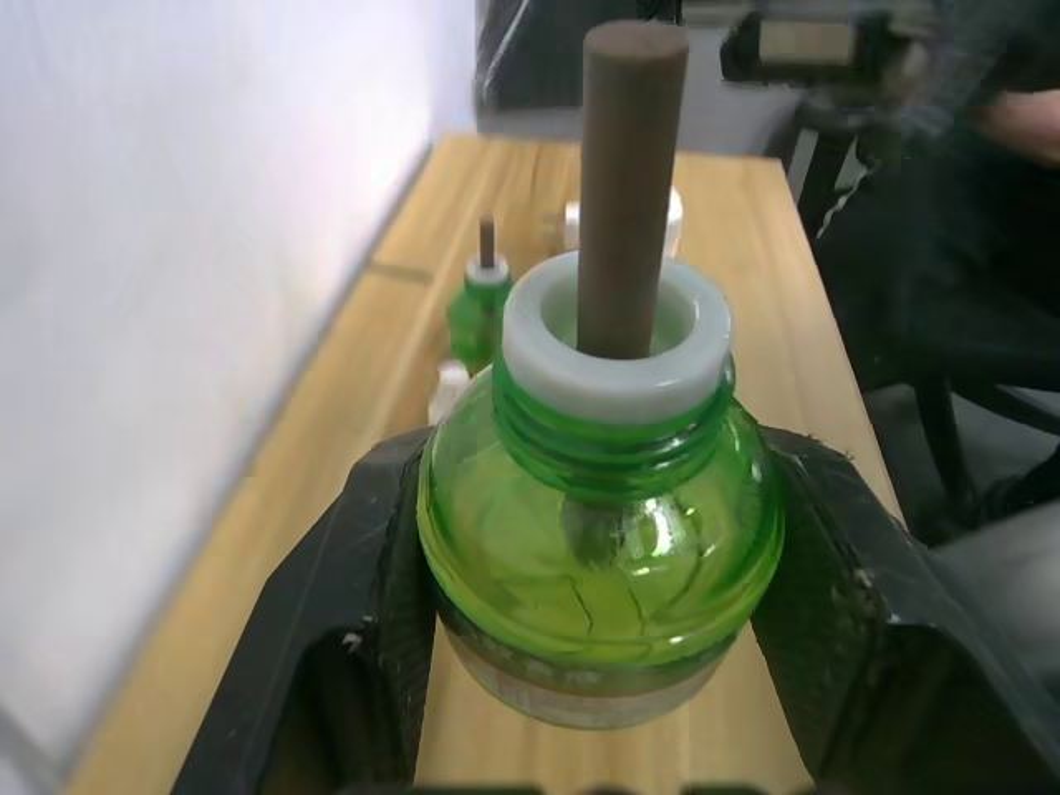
I'm wondering whether the green liquid bottle at (602, 517) is less wide than 84 mm.
Answer:
Yes
Checking: how far is the green liquid bottle at (602, 517) from my camera right now?
Answer:
65 mm
